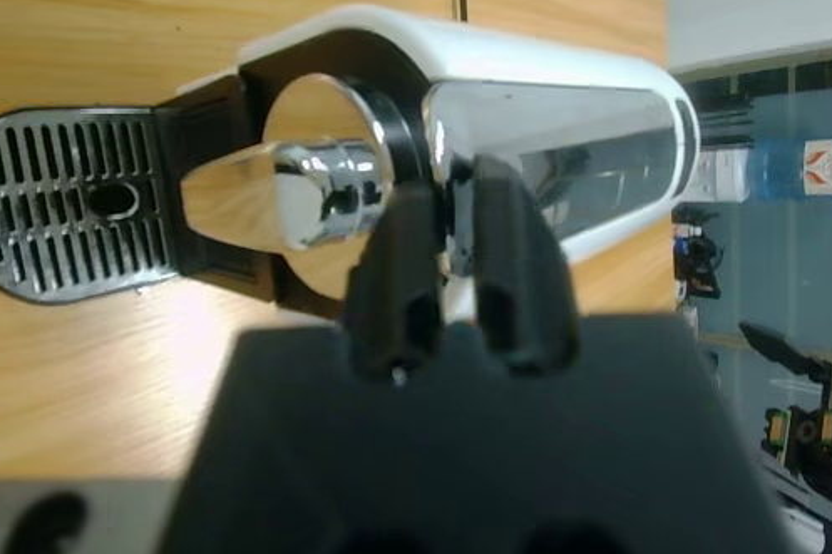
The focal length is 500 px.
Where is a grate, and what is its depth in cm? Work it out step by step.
Position in the image: (62, 191)
Edge pixels: (49, 111), (78, 300)
Size in the image = sqrt((78 - 49)^2 + (300 - 111)^2) = 191 px
True size ≈ 8.1 cm
Depth = focal length * true size / size in the image = 500 * 8.1 / 191 = 21.2 cm
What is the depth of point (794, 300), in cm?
261.8
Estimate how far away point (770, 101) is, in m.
2.524
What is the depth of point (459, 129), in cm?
12.8
